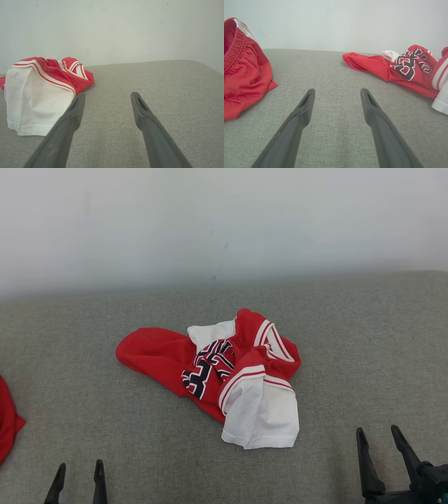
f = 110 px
Question: Does the shorts at (224,77) fall at a range of less than 10 cm from the camera?
a. Yes b. No
Answer: b

Question: Depth ordering question: the point at (228,103) in front of the point at (319,76) relative to the camera?
a. Yes b. No
Answer: a

Question: Does the garment at (415,72) fall at a range of less than 10 cm from the camera?
a. No b. Yes
Answer: a

